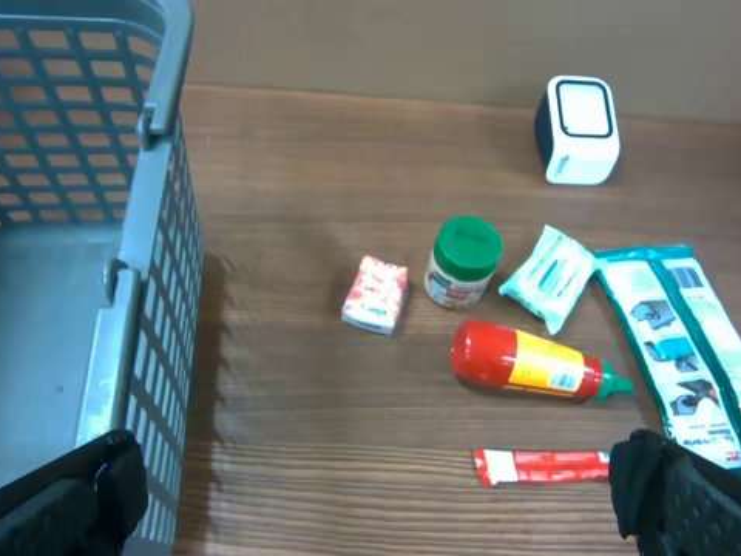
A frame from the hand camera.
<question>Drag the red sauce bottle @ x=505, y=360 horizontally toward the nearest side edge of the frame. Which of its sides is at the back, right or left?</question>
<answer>left</answer>
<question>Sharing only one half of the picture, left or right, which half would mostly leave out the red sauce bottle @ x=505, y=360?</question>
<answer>left</answer>
